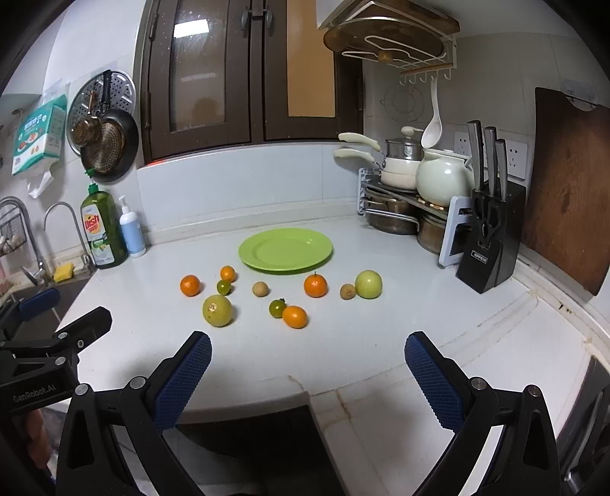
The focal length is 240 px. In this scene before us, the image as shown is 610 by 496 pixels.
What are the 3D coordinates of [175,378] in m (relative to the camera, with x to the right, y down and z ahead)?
(-0.051, 0.045, 0.072)

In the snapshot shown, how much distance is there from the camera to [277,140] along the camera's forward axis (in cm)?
68.7

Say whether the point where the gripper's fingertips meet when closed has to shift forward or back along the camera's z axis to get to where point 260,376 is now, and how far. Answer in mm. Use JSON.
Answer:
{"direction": "forward", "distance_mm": 137}

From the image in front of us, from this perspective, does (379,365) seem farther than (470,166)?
No

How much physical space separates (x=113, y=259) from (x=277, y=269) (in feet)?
1.650

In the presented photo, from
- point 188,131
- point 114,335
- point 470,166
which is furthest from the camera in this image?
point 188,131

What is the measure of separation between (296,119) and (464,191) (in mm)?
554

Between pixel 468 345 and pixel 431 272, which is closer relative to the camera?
pixel 468 345

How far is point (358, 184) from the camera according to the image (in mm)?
735

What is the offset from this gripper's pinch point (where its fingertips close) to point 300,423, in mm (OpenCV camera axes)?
(-11, 155, 103)

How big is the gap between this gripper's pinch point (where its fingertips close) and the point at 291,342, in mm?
205

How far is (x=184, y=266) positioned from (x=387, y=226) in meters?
0.560

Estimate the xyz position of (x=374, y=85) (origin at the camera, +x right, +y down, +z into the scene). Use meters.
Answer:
(0.222, -0.596, 0.605)

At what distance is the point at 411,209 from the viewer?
60.6cm

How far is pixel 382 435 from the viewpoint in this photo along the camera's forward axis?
19.0 centimetres

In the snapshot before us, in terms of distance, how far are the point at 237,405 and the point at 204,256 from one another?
409mm

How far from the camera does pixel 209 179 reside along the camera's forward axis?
2.034 ft

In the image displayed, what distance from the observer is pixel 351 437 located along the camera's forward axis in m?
0.192

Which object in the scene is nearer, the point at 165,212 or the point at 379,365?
the point at 379,365

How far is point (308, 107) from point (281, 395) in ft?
2.627

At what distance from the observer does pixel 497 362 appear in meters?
0.243

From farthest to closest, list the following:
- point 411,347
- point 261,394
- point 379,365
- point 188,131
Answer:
1. point 188,131
2. point 379,365
3. point 261,394
4. point 411,347

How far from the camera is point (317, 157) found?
27.05 inches

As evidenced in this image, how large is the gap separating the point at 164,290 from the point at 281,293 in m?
0.253

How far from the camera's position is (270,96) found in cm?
60.4

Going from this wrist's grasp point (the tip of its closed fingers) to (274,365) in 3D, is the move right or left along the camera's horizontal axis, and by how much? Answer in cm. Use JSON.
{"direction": "left", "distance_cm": 4.5}

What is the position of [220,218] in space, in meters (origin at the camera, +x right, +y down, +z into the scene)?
(-0.268, -0.134, 0.677)
